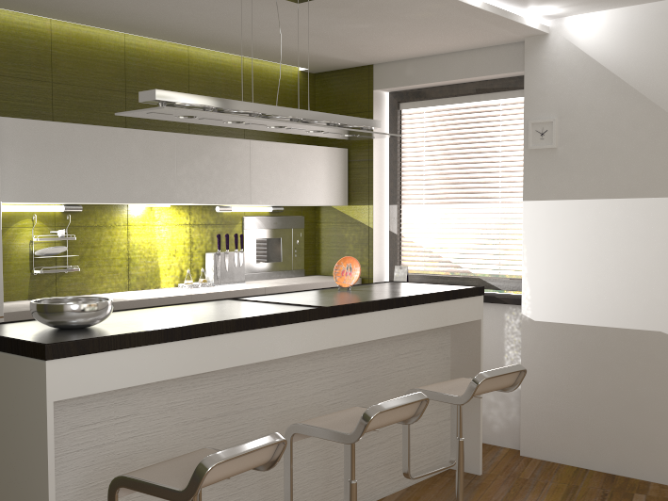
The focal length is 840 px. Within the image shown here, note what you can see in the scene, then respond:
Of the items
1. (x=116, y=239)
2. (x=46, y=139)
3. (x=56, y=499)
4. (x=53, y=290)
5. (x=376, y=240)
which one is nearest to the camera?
(x=56, y=499)

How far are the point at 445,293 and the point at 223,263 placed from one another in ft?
5.50

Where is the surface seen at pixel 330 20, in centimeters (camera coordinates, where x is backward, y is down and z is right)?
(-478, -131, -2)

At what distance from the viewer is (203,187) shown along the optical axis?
522 centimetres

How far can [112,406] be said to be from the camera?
3.17 m

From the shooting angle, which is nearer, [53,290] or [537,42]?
[53,290]

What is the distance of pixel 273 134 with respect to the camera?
20.4 ft

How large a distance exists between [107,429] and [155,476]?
660 mm

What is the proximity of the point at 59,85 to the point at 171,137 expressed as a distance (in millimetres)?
707

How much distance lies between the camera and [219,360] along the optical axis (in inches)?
131

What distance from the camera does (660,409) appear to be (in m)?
4.90

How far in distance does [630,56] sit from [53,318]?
3620 mm

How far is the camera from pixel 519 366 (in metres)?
3.94

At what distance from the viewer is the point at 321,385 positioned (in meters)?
4.16

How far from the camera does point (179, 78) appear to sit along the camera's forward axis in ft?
18.0

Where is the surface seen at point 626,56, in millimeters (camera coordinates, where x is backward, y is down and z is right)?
(-4962, -1120, 1687)

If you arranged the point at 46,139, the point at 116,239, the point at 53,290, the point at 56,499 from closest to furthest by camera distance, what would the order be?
the point at 56,499
the point at 46,139
the point at 53,290
the point at 116,239

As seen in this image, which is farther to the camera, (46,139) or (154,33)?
(154,33)

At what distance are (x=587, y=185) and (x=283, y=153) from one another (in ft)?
6.59

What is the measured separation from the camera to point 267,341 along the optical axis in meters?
3.55

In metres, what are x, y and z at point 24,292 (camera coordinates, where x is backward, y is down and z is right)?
(-4.62, 0.24, -1.75)

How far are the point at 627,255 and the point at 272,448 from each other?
3.04 m
